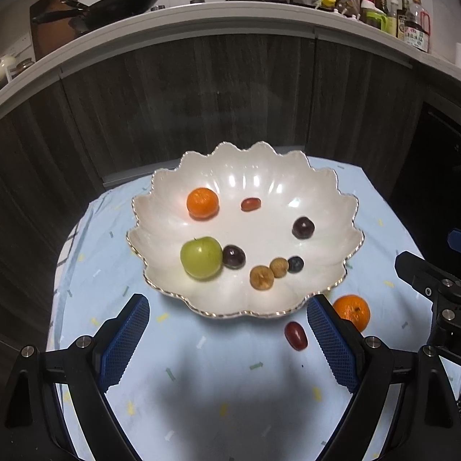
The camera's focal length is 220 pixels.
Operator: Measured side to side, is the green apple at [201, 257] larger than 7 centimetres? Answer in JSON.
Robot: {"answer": false}
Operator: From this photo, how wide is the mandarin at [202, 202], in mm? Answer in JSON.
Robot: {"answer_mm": 47}
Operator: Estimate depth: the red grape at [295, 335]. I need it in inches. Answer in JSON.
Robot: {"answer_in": 8.0}
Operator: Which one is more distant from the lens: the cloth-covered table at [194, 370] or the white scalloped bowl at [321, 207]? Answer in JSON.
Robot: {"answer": "white scalloped bowl"}
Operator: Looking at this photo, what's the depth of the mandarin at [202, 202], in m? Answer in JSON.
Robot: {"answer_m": 0.303}
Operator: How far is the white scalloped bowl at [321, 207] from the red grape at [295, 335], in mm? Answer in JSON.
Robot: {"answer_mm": 181}
